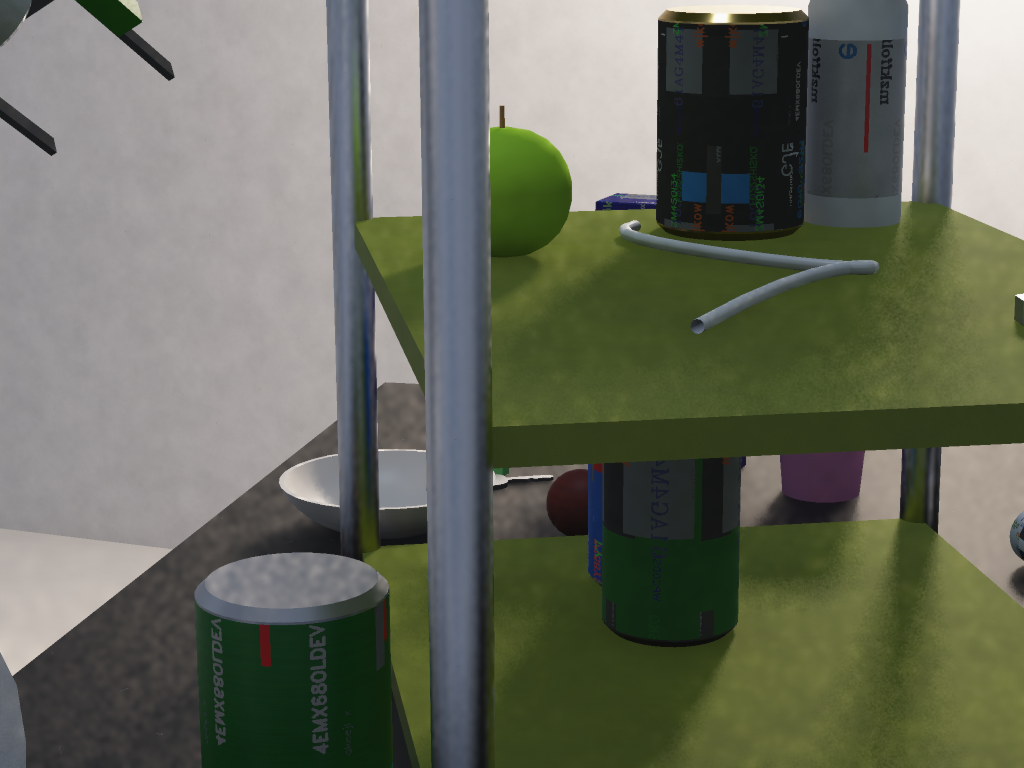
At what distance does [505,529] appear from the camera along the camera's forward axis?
123.3 centimetres

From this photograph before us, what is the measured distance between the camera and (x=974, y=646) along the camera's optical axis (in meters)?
1.00

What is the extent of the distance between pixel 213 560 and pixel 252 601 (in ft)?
1.32

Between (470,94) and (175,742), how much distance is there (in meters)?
0.40

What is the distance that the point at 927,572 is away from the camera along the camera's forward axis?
1.11 metres

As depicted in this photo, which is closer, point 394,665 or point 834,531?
point 394,665

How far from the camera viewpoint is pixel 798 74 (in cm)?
102.9

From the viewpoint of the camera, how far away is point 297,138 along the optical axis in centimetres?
367.2

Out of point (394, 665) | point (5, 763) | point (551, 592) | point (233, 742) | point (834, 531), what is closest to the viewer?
point (5, 763)

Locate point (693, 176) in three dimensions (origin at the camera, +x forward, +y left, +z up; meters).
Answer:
(1.032, -0.089, 0.101)

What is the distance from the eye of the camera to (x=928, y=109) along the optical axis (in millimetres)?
1139

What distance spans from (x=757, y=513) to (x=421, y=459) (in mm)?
206

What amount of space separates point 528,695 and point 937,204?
382 millimetres

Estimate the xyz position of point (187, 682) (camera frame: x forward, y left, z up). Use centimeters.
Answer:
(100.2, 15.4, -14.1)

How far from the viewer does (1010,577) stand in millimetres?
1143

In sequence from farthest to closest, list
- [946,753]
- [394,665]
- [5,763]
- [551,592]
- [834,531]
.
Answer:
[834,531], [551,592], [394,665], [946,753], [5,763]

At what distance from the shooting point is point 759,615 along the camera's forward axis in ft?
3.43

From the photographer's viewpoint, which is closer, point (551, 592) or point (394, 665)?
point (394, 665)

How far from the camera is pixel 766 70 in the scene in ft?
3.33

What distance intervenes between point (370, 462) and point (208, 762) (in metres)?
0.35

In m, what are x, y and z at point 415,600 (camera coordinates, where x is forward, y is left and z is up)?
(1.071, 0.049, -0.110)

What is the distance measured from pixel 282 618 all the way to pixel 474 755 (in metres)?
0.11

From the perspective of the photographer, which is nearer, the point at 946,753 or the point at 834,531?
the point at 946,753
